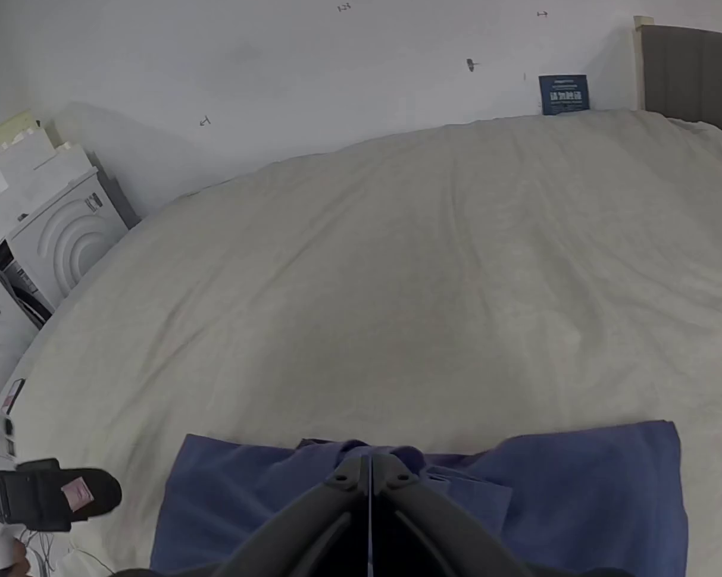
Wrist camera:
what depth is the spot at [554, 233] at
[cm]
Around 38.4 centimeters.

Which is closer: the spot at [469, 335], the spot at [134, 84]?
The nearer one is the spot at [469, 335].

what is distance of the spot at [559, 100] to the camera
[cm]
It's 90.9 centimeters away.

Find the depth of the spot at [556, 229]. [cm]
Somewhere near 38.8 centimeters.

